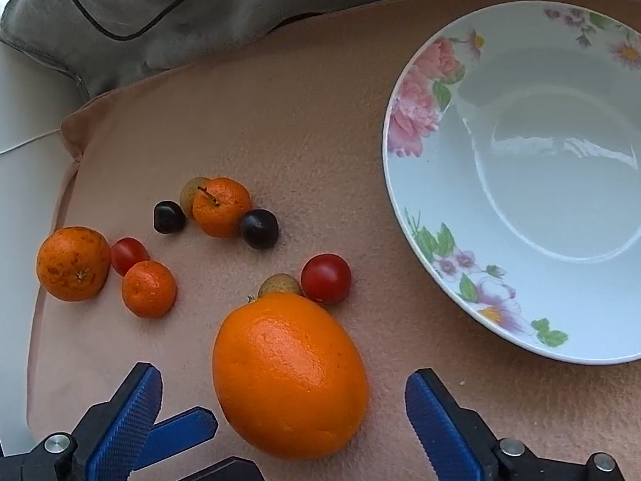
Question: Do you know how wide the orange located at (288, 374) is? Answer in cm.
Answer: 6.1 cm

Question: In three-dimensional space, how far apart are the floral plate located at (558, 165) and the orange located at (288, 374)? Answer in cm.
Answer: 15.4 cm

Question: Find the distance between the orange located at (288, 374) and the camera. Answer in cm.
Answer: 13.0 cm

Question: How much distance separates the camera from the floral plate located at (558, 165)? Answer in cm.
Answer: 12.8 cm

